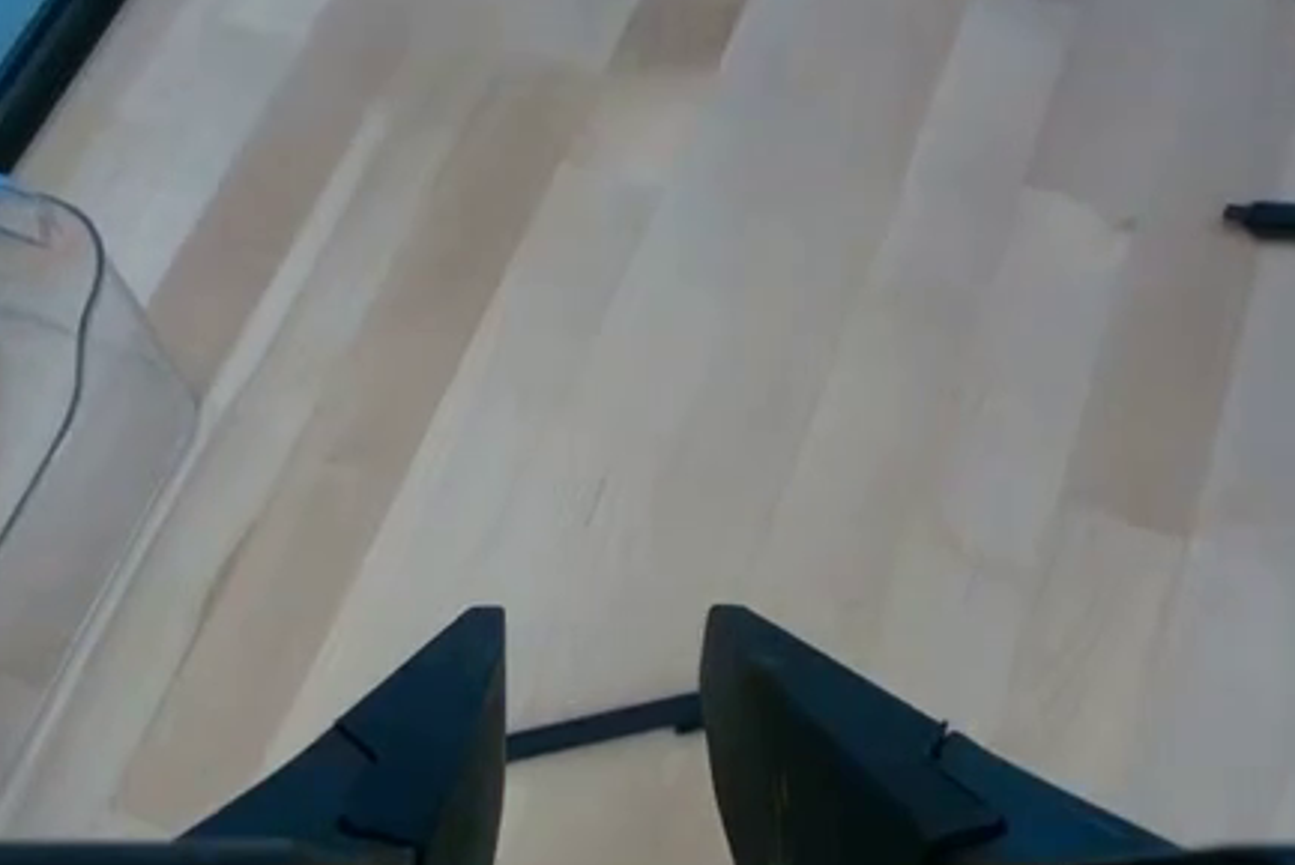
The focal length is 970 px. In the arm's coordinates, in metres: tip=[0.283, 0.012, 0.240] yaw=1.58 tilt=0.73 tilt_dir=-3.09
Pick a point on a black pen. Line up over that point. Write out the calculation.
Black pen: pixel (1272, 219)
Going straight down, the gripper lands at: (578, 817)
Offset right in the image ≈ 0.285 m
Offset up in the image ≈ 0.222 m
Image right, in the arm's axes = (cos(yaw), sin(yaw)) = (cos(1.58), sin(1.58)) = (-0.009, 1.000)
Image up, in the arm's axes = (-sin(yaw), cos(yaw)) = (-1.000, -0.009)
Move = offset right × image right + offset up × image up = 0.285 × (-0.009, 1.000) + 0.222 × (-1.000, -0.009) = (-0.225, 0.283) m
New position = tip + move = (0.283, 0.012) + (-0.225, 0.283) = (0.058, 0.295) m
Distance to move = √((-0.225)² + 0.283²) = 0.362 m
Lined up before the move (within 0.02 m)? 0.362 ≥ 0.02, so no
